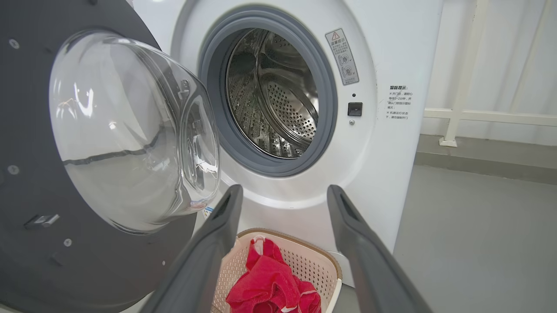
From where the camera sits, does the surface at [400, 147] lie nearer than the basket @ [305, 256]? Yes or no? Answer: Yes
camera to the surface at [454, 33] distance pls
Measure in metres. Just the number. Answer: 0.944
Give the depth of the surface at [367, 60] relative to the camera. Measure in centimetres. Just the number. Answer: 31.1
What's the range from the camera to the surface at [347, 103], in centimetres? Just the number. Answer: 36.0
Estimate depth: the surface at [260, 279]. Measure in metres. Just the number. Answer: 0.484
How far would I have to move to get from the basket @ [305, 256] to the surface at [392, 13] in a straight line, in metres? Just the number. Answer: 0.520
